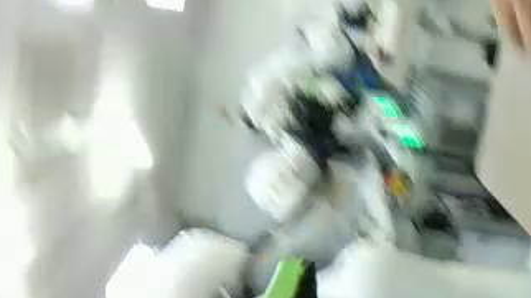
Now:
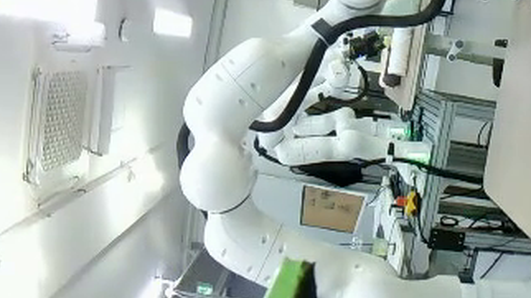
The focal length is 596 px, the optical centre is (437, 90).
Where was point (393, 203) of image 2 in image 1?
[378, 179]
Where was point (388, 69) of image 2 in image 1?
[379, 45]
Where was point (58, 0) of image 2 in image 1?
out of view
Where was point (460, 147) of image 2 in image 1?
[450, 126]
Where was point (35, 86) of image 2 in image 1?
[23, 52]
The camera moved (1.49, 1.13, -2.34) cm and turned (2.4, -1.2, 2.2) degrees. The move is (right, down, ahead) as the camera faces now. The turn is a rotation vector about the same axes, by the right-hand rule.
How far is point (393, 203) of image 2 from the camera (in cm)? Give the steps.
Match in image 1: (378, 179)
Lens distortion: small
With the camera's turn undone = (378, 179) rotated by (-2.4, 1.2, -2.2) degrees = (394, 206)
Shift in y = 206 - 203 = 3 px, too small to triangulate
Estimated depth: about 287.0 cm
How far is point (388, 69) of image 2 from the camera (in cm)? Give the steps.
Match in image 1: (379, 45)
Lens distortion: small
With the camera's turn undone = (379, 45) rotated by (-2.4, 1.2, -2.2) degrees = (390, 72)
Shift in y = 72 - 69 = 3 px, too small to triangulate
Estimated depth: about 261.5 cm
